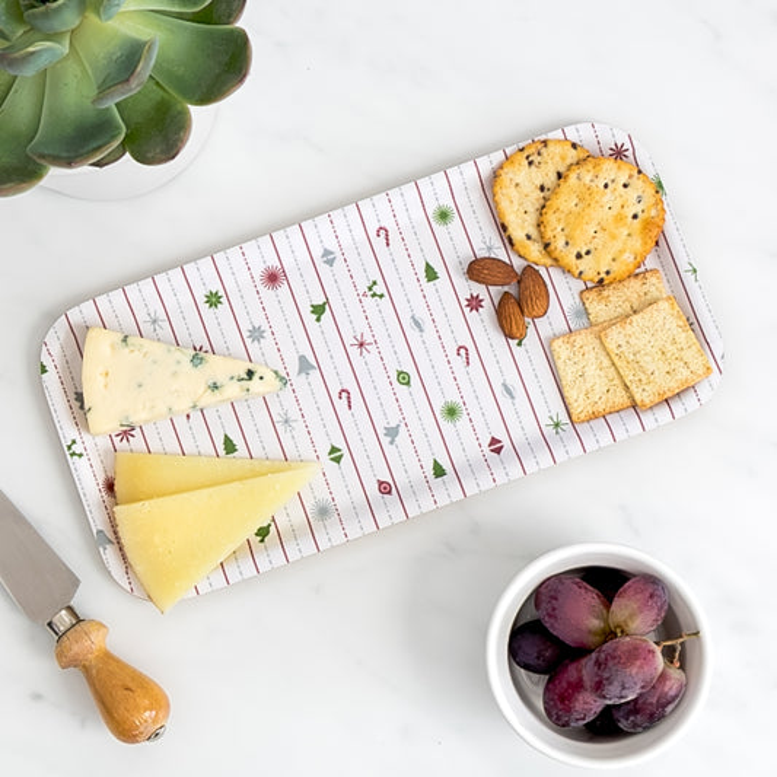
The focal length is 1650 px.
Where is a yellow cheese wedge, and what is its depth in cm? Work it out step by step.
Location: (198, 529)
Opposite edges: (130, 564), (318, 467)
Size in pixels = √((318 - 130)² + (564 - 467)²) = 212 px
True size ≈ 10.0 cm
Distance = focal length · true size / size in pixels = 1650 · 10.0 / 212 = 77.8 cm
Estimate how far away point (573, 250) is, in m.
0.790
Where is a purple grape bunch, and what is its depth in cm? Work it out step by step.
Location: (602, 650)
Opposite edges: (548, 578), (655, 723)
Size in pixels = √((655 - 548)² + (723 - 578)²) = 180 px
True size ≈ 7.8 cm
Distance = focal length · true size / size in pixels = 1650 · 7.8 / 180 = 71.5 cm
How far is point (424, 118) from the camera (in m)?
0.811
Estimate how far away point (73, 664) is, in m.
0.779
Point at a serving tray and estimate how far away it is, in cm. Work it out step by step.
Location: (368, 363)
Opposite edges: (59, 433), (700, 287)
Size in pixels = √((700 - 59)² + (433 - 287)²) = 657 px
True size ≈ 31.7 cm
Distance = focal length · true size / size in pixels = 1650 · 31.7 / 657 = 79.6 cm
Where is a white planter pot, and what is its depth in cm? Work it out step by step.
Location: (130, 169)
Opposite edges: (43, 187), (209, 134)
Size in pixels = √((209 - 43)² + (187 - 134)²) = 174 px
True size ≈ 8.3 cm
Distance = focal length · true size / size in pixels = 1650 · 8.3 / 174 = 78.7 cm
